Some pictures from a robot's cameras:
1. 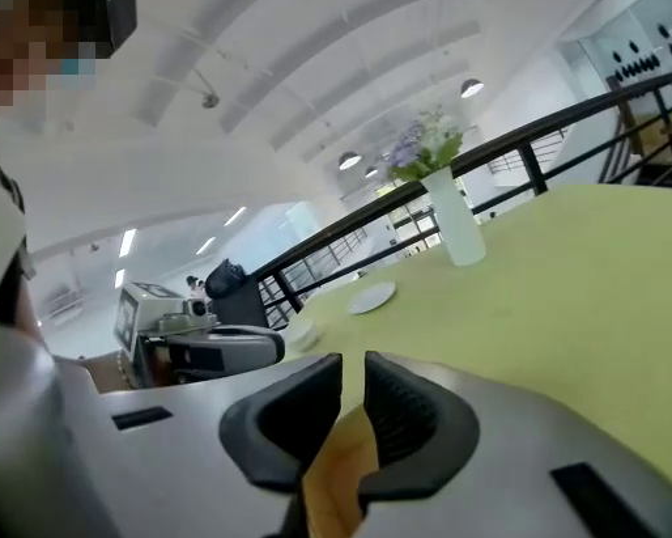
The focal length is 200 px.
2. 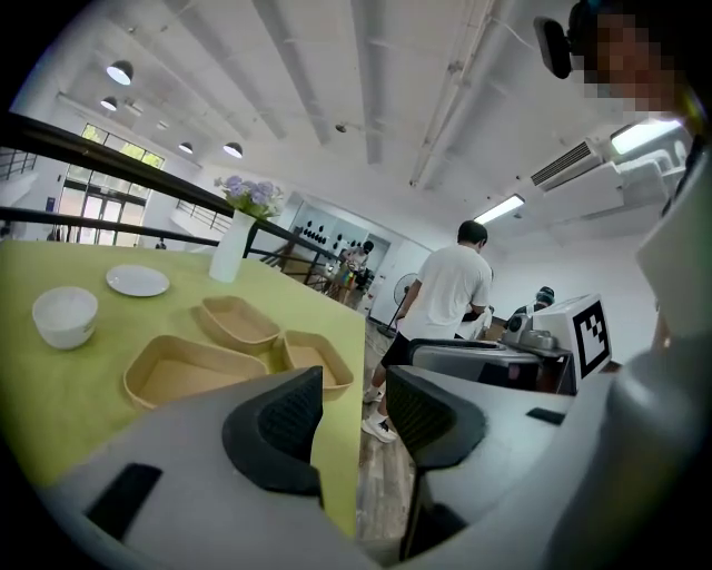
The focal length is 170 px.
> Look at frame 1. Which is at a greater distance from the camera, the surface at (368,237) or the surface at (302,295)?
the surface at (368,237)
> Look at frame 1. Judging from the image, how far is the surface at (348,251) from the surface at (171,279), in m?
4.54 meters
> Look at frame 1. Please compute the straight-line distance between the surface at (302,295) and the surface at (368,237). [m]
4.86 meters
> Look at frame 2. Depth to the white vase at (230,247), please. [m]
0.47 meters
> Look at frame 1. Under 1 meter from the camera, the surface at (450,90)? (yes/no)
no
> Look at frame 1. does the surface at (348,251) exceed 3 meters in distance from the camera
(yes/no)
yes
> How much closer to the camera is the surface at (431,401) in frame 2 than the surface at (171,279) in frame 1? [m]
3.96 meters
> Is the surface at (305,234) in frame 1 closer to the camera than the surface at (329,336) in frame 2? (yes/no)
no
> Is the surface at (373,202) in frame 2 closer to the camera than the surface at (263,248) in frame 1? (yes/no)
yes
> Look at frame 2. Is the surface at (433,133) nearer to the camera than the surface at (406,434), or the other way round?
the surface at (406,434)
